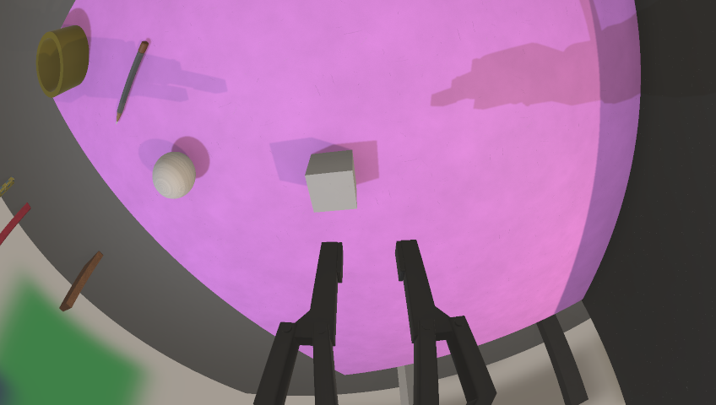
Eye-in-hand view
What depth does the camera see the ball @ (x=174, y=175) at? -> 9.2 in
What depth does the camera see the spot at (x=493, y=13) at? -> 7.3 in
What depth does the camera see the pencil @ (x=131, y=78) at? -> 7.7 in
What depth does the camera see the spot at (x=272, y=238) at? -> 14.1 in
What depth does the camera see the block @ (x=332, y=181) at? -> 9.8 in
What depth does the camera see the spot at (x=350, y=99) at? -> 9.6 in
